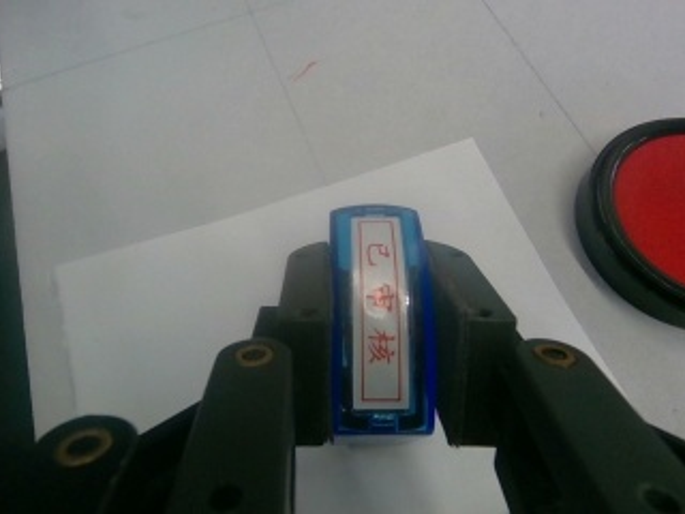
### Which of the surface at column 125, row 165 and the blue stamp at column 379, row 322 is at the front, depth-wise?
blue stamp at column 379, row 322

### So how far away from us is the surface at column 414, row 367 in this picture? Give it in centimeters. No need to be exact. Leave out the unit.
9

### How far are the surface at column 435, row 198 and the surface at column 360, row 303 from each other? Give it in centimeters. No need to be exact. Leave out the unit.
8

